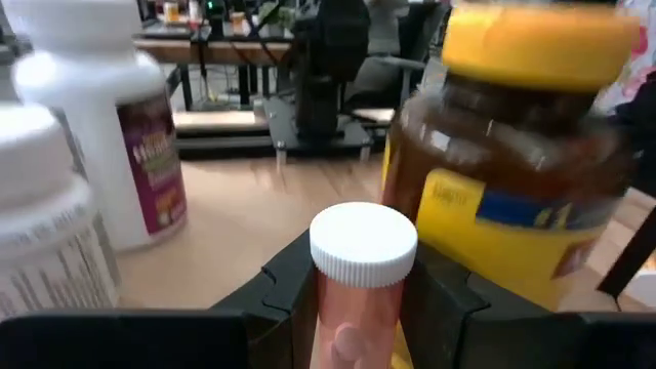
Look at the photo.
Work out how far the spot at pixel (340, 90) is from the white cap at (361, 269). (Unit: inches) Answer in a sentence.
The distance separating the spot at pixel (340, 90) and the white cap at (361, 269) is roughly 14.5 inches.
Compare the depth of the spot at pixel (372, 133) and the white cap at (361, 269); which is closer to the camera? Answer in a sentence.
From the camera's viewpoint, the closer of the spot at pixel (372, 133) and the white cap at (361, 269) is the white cap at (361, 269).
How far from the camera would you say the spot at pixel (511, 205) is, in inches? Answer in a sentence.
From the lens, the spot at pixel (511, 205) is about 3.5 inches away.
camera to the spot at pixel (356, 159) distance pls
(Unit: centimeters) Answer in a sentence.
Seen from the camera, the spot at pixel (356, 159) lies at a depth of 42.6 centimeters.
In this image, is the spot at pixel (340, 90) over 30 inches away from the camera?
No.
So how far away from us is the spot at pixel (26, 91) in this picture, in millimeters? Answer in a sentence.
The spot at pixel (26, 91) sits 163 millimeters from the camera.
